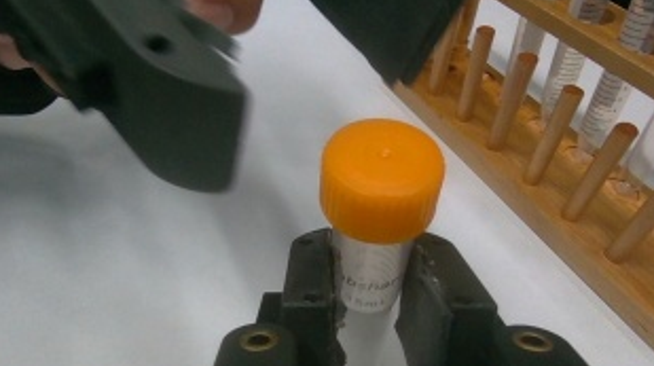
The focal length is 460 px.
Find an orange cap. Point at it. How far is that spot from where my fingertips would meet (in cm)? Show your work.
Where the fingertips would meet: at (359, 280), depth ~ 11.2 cm
Orange cap: at (382, 163), depth ~ 6.2 cm
Forward = object depth - fingertip depth = 6.2 - 11.2 = -5.0 cm
Right of the fingertips ~ -0.1 cm
Down from the fingertips ~ -1.9 cm
Total distance = sqrt(forward**2 + right**2 + down**2) = sqrt((-5.0)**2 + (-0.1)**2 + (-1.9)**2) = 5.3 cm
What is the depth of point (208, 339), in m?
0.214
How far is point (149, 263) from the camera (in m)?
0.239
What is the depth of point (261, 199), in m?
0.266
